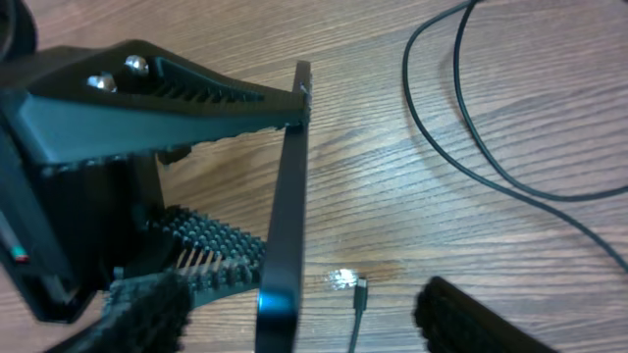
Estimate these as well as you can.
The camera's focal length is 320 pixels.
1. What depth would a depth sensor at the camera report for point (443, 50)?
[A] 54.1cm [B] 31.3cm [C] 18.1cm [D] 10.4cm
B
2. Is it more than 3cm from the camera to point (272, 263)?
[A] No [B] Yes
B
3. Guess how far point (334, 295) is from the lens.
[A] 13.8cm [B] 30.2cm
B
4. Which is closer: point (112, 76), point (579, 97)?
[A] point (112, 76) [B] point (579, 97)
A
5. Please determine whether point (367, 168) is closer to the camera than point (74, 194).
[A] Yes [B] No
B
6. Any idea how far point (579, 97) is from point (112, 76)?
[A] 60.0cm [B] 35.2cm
B
